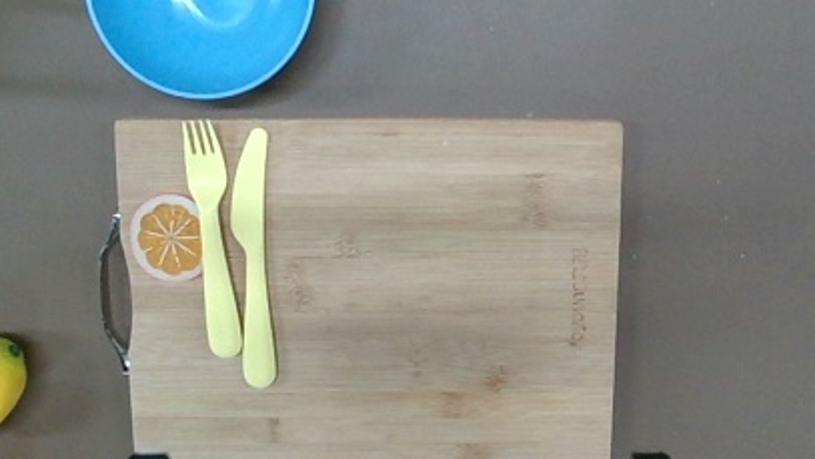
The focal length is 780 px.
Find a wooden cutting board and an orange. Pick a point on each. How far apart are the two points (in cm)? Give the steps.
Wooden cutting board: pixel (441, 253), depth: about 51.1 cm
Orange: pixel (167, 223), depth: about 50.2 cm
Difference in the image plane: about 17.9 cm
Depth difference = 51.1 - 50.2 = 0.9 cm
Straight-line distance = sqrt(difference in the image plane^2 + depth difference^2) = sqrt(17.9^2 + 0.9^2) = 17.9 cm
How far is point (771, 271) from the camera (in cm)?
52.7
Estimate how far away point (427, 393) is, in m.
0.525
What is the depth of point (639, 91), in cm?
51.0
